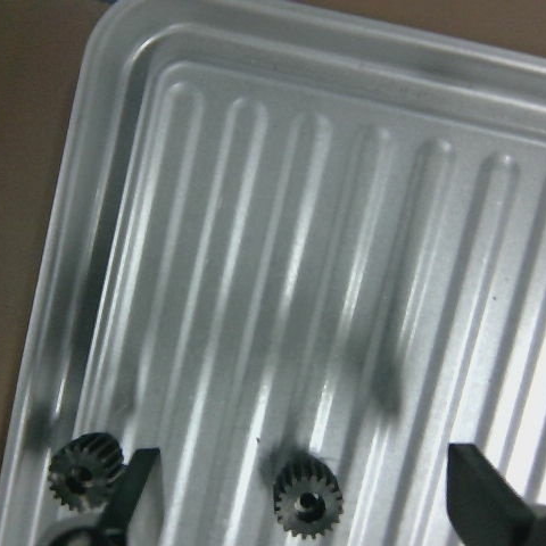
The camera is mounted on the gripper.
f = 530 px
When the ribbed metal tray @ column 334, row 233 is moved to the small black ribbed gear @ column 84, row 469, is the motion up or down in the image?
Down.

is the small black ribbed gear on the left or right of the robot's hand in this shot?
Left.

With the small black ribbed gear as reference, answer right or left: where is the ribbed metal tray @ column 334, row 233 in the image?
Right.

